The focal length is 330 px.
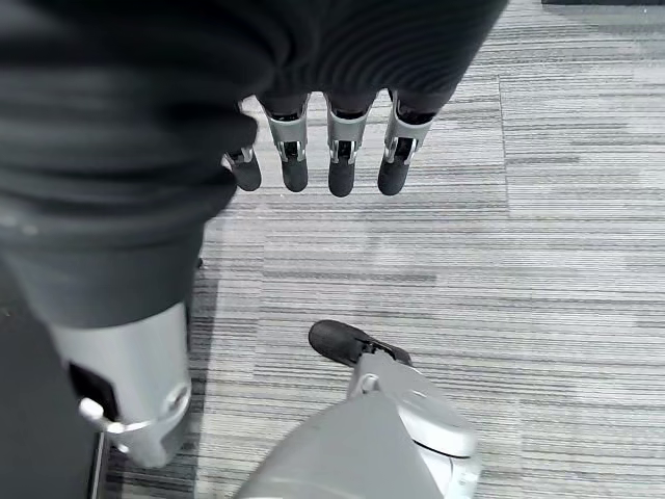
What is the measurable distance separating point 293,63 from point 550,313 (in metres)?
0.625

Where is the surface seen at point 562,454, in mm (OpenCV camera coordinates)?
(377, 291, 506)

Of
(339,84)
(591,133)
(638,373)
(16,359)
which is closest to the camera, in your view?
(339,84)

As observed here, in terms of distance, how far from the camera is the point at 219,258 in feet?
2.091

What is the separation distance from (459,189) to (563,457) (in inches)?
18.15

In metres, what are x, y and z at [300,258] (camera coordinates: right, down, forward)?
(-0.031, -0.014, 0.616)

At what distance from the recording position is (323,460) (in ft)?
0.455

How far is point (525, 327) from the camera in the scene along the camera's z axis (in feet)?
1.789

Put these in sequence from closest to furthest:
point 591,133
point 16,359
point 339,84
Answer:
point 339,84
point 16,359
point 591,133

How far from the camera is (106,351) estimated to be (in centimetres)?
6.2

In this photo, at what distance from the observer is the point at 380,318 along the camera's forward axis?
1.894 ft

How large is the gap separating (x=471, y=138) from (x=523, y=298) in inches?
12.02

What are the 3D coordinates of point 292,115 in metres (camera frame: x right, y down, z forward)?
(-0.010, -0.058, 0.128)

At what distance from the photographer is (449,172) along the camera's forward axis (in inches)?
24.05

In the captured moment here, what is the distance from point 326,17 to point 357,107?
0.071 metres

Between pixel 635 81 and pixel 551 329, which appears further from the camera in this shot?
pixel 635 81

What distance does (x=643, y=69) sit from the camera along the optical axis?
598mm

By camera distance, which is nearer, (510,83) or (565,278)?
(565,278)

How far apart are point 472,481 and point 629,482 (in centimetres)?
47.9

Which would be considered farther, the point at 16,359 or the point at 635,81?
the point at 635,81

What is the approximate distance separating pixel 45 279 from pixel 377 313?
55.5 centimetres

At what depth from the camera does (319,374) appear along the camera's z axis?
57.4cm

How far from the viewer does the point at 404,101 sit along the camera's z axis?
0.337 ft
